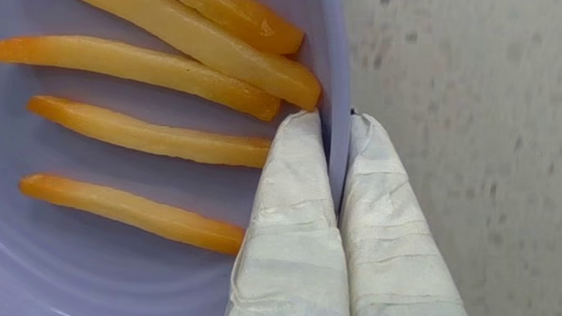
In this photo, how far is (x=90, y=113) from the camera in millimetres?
170

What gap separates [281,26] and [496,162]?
74mm

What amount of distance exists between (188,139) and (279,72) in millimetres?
40

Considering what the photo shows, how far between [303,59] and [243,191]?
4.9cm

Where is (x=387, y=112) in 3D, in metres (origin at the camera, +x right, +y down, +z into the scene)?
(0.031, -0.013, 0.155)

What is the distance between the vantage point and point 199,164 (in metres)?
0.170

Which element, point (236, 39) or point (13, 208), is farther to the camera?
point (13, 208)

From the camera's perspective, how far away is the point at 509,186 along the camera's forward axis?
0.156 metres

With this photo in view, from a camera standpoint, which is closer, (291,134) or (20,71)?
(291,134)

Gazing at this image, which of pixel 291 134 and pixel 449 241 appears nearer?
pixel 291 134

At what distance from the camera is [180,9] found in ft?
0.469

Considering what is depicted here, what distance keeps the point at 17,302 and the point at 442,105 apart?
0.545 ft

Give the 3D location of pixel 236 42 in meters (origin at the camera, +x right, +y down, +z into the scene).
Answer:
(-0.012, -0.031, 0.139)

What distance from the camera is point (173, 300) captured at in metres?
0.185

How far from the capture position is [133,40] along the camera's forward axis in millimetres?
159

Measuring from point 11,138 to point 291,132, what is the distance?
124 mm

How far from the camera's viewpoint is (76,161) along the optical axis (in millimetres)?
186

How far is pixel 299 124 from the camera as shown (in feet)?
0.404

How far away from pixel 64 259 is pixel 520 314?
0.162 m

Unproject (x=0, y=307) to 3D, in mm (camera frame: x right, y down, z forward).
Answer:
(-104, 55, 194)

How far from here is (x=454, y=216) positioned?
163mm
